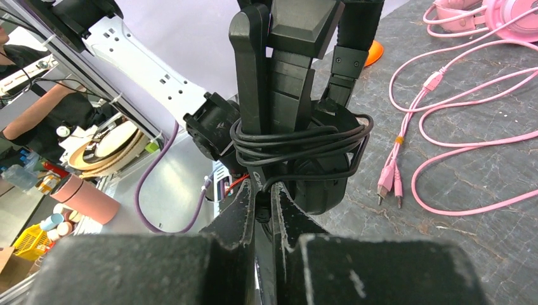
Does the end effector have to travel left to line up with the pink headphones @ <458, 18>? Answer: No.
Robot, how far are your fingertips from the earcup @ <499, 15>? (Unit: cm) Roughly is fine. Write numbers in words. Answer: Forty-two centimetres.
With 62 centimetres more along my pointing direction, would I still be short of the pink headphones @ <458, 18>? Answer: No.
